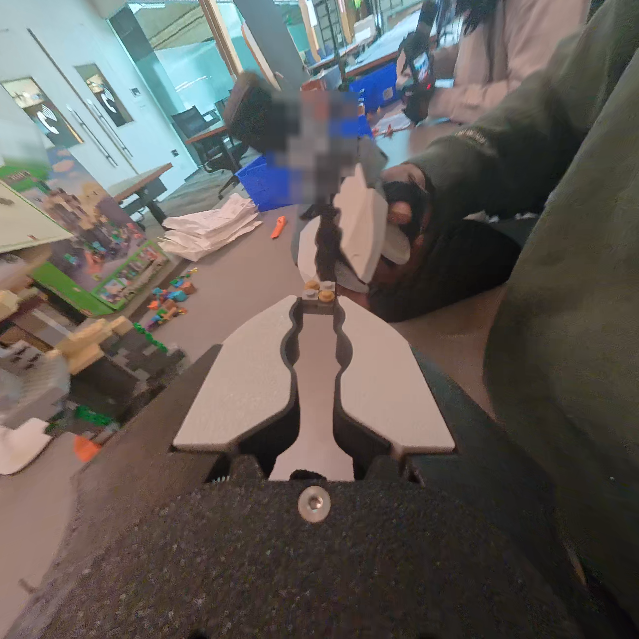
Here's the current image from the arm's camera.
distance from the surface at (x=21, y=583) to the surface at (x=31, y=222)? In meters, please. A rough figure will do. Tell me briefly.
Roughly 0.41 metres.
Is the surface at (x=31, y=222) in front of the surface at (x=522, y=72), as seen from the camera?
yep
Determine whether the surface at (x=226, y=44) is positioned at a distance of less than 7 metres from the camera.
yep
Tell me if the surface at (x=21, y=583) is beyond 0.1 metres from the camera.
yep
